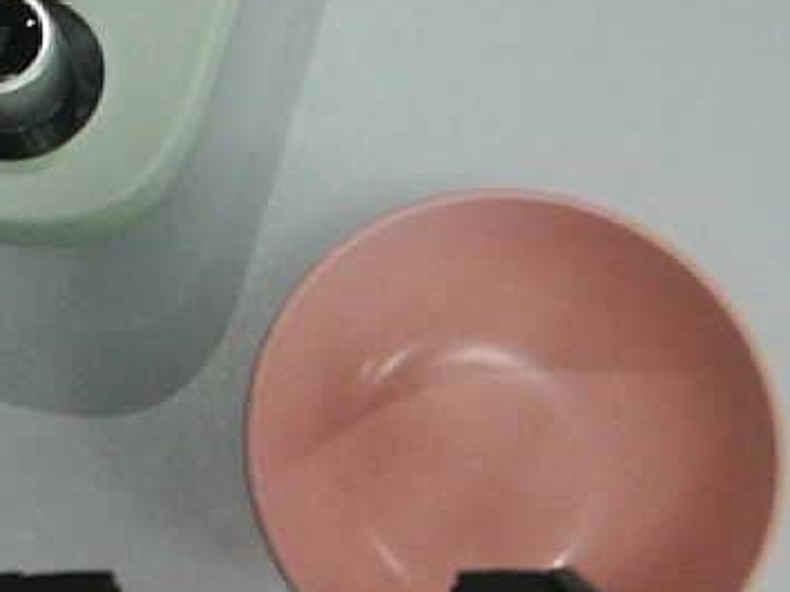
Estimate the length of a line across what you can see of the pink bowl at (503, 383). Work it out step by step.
Physical span: about 13.3 cm
Opposite edges: (248, 473), (768, 390)
Span in the image = sqrt((768 - 248)^2 + (473 - 390)^2) = 527 px
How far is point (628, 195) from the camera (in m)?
0.347
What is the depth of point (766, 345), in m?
0.333
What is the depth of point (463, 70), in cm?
36.0
